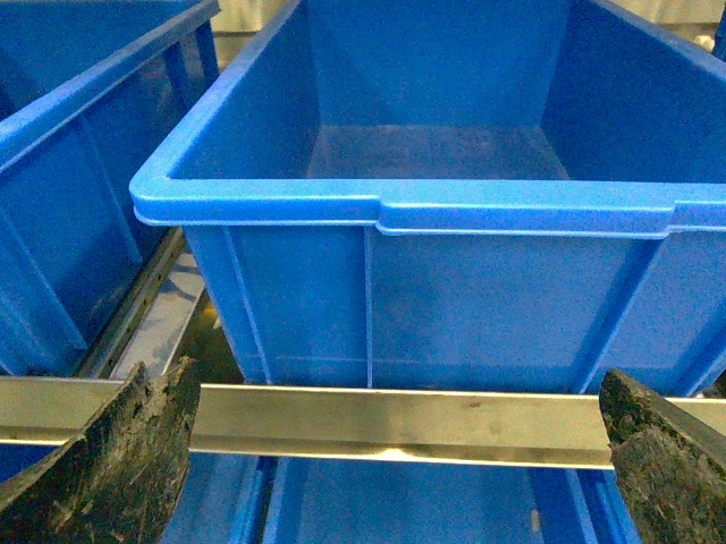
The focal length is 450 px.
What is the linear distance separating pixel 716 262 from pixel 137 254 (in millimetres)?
413

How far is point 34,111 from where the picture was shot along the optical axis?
27.9cm

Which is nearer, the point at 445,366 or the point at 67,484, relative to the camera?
the point at 67,484

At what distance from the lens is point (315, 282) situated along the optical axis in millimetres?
229

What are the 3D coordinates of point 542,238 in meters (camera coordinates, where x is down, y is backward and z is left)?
(-0.017, -0.198, -0.079)

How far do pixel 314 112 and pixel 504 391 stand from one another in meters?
0.439

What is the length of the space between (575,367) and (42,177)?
0.350m

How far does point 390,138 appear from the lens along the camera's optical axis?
0.611 metres

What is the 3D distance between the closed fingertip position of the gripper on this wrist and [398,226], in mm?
94

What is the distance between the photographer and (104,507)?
0.226ft

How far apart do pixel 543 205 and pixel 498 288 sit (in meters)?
0.055

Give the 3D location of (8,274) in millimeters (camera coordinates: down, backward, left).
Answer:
(-1, -263, 209)

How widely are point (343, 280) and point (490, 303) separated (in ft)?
0.251

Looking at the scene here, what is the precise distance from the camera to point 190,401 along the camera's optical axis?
0.304 ft

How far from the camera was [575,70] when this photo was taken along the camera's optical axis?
1.675 ft

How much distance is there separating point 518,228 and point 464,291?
49mm

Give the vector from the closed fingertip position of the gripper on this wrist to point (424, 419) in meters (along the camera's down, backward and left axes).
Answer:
(0.066, -0.179, -0.030)

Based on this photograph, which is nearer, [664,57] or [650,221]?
[650,221]

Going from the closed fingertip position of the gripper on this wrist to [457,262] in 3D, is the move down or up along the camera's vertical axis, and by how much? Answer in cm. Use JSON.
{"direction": "up", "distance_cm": 2.9}

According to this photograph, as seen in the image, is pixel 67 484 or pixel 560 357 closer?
pixel 67 484

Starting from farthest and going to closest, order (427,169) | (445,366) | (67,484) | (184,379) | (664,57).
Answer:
(427,169) → (664,57) → (445,366) → (184,379) → (67,484)

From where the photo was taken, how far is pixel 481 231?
7.26 inches

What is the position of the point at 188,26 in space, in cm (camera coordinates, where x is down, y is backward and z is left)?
(-27.5, -49.1, 19.1)

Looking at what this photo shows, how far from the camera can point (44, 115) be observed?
0.912 ft

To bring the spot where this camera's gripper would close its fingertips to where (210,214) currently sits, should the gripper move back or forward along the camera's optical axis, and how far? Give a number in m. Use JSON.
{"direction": "forward", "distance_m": 0.093}

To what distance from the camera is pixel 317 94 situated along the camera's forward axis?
60.3 centimetres

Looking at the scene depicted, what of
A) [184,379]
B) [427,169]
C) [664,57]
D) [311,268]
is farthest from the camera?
[427,169]
